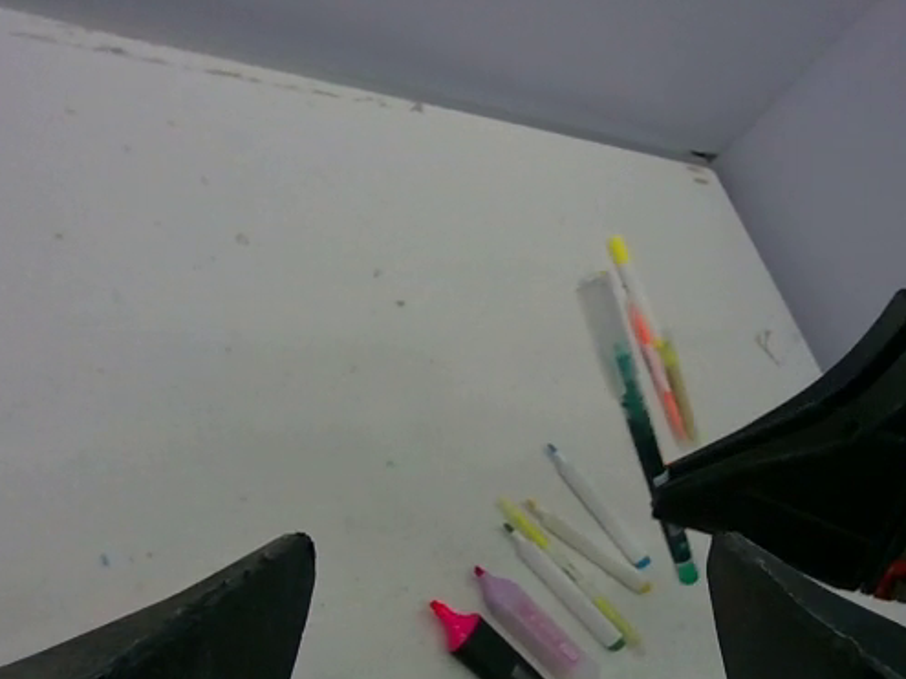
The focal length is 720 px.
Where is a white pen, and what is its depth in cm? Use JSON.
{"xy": [573, 480], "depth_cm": 51.8}
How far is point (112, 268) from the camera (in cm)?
38.7
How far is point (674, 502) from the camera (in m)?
0.28
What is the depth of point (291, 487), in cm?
39.2
